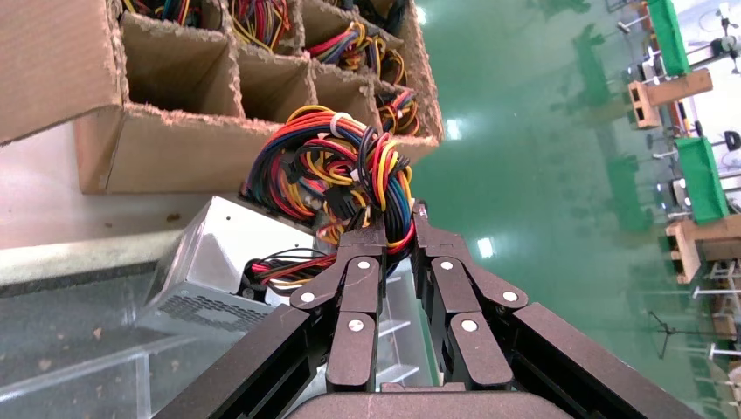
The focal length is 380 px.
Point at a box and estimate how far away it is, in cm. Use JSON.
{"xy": [176, 96], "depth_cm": 42.3}
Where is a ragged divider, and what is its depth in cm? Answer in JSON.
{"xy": [276, 85], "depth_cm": 44.4}
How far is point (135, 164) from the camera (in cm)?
33.1
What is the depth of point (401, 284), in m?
0.62
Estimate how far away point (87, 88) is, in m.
0.27
